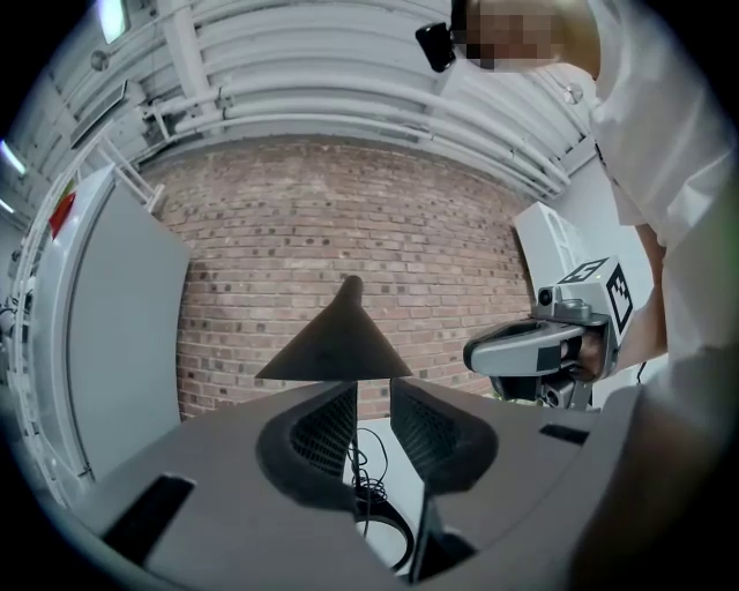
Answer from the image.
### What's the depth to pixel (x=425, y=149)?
Somewhere near 121.8 cm.

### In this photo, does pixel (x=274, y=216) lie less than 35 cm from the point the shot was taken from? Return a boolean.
False

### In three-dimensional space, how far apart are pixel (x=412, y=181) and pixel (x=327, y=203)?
Just about 62.0 cm.

